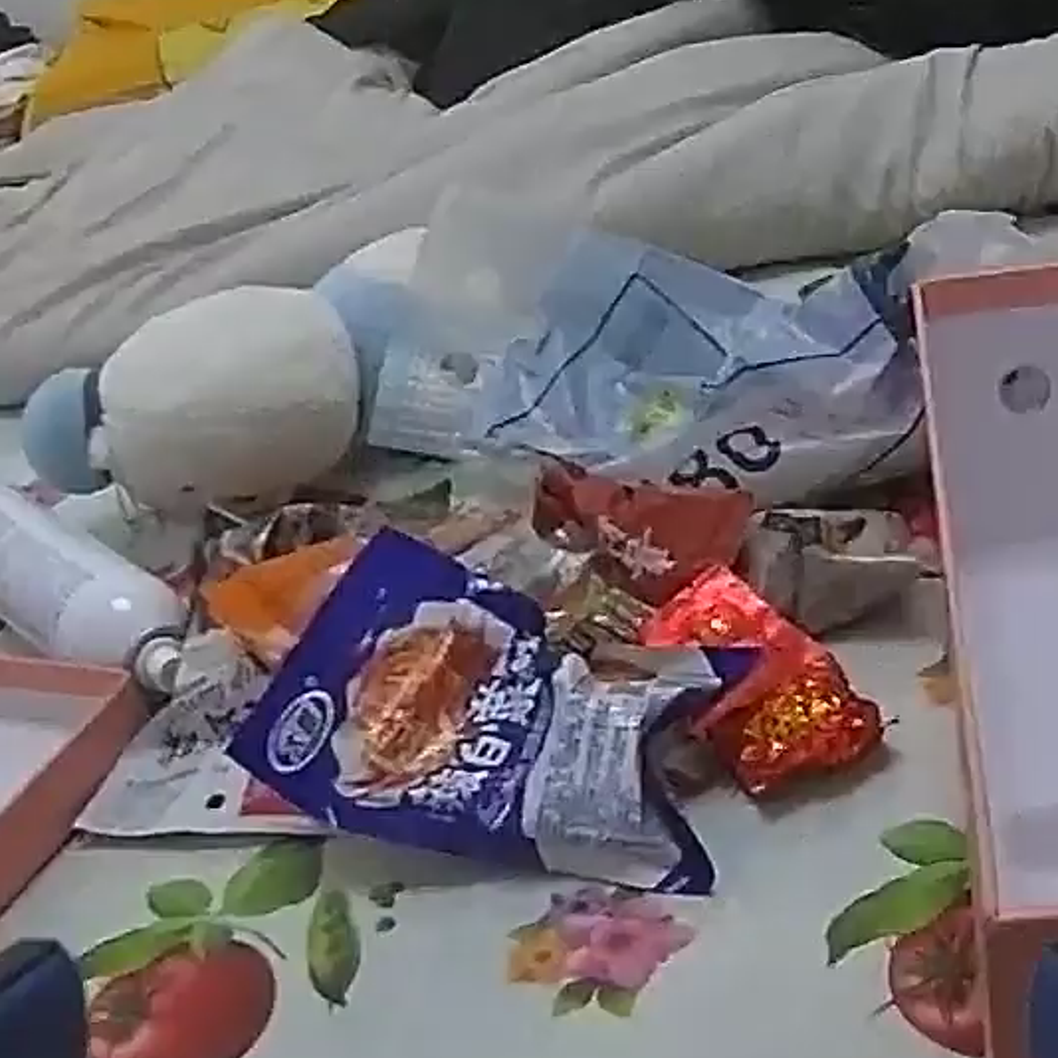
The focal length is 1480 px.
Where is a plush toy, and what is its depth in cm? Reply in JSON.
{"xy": [242, 391], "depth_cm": 68.3}
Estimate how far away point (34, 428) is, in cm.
72.4
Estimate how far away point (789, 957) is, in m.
0.42
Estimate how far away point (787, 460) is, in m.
0.62
